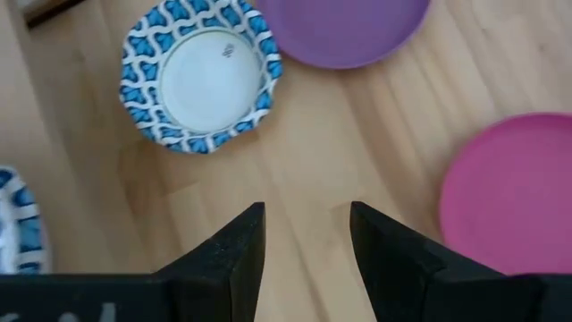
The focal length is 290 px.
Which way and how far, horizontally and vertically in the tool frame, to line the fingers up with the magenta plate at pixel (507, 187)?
In the end effector's frame, pointing the fingers straight at the magenta plate at pixel (507, 187) calls for a shift of 22.3 cm to the right and 7.5 cm down.
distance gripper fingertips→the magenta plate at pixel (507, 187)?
The magenta plate at pixel (507, 187) lies roughly 29.5 cm from the fingertips.
